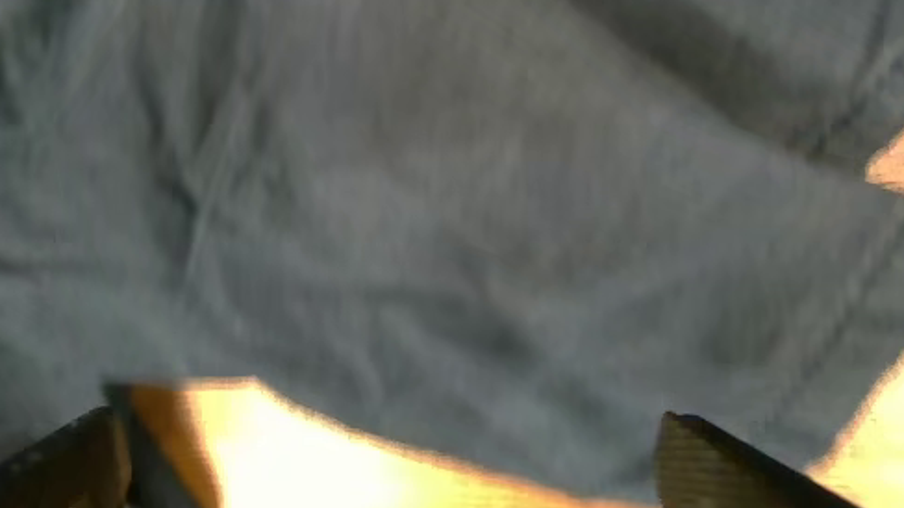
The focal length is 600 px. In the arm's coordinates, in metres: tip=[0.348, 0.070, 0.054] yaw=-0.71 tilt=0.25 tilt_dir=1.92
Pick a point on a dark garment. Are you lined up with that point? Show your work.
Dark garment: pixel (406, 149)
Spot straight below the gripper: (459, 278)
Gap right in the image ≈ -0.014 m
Gap up in the image ≈ 0.034 m
Image right, in the arm's axes = (cos(yaw), sin(yaw)) = (cos(-0.71), sin(-0.71)) = (0.758, -0.652)
Image up, in the arm's axes = (-sin(yaw), cos(yaw)) = (0.652, 0.758)
Move = gap right × image right + gap up × image up = -0.014 × (0.758, -0.652) + 0.034 × (0.652, 0.758) = (0.012, 0.035) m
Target = tip + move = (0.348, 0.070) + (0.012, 0.035) = (0.360, 0.105) m
Distance to move = √(0.012² + 0.035²) = 0.037 m
Lined up (within 0.02 m)? 0.037 ≥ 0.02, so no
